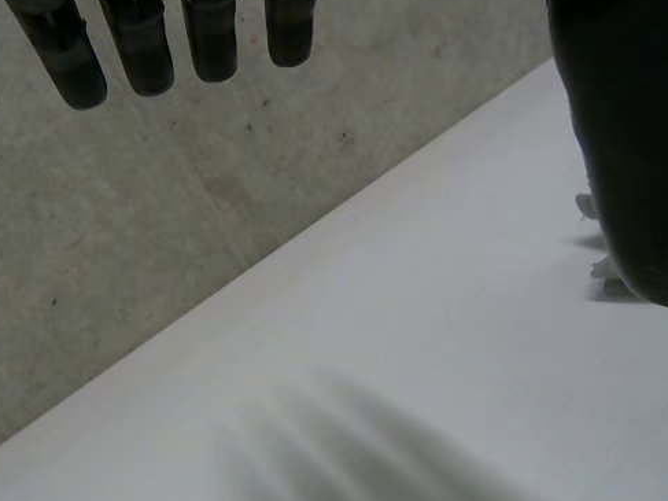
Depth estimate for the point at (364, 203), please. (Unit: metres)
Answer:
0.688 metres
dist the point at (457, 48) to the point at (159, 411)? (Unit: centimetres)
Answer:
66.4 centimetres
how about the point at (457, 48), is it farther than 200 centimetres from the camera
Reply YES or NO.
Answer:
NO
